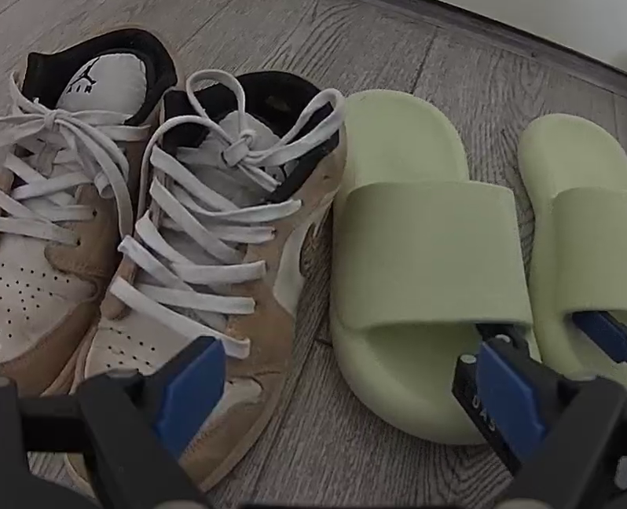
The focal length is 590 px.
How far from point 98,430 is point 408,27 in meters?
0.536

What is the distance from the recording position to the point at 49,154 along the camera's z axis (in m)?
0.271

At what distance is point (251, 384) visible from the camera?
0.255 m

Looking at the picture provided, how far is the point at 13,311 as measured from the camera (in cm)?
24.4

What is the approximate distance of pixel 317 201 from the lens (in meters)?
0.276

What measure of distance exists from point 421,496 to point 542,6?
47.6 cm

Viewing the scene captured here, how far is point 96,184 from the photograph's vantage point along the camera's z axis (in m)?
0.259

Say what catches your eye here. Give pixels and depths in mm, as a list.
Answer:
- tan sneaker (219,255): 255 mm

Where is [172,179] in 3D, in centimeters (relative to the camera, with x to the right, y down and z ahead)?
(-6.5, -3.4, 26.1)

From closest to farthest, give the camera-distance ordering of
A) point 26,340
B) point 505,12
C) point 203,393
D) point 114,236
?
point 203,393
point 26,340
point 114,236
point 505,12

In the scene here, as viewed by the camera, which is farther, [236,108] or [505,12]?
[505,12]

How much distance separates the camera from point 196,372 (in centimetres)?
11.8

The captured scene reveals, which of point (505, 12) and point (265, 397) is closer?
point (265, 397)

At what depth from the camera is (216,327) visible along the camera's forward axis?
249 mm

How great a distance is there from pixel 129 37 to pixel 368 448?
0.266m

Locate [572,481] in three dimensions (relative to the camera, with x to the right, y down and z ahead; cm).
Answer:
(3.2, 2.9, 6.4)

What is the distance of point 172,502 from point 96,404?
0.097ft

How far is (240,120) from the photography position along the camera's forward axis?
27.6cm
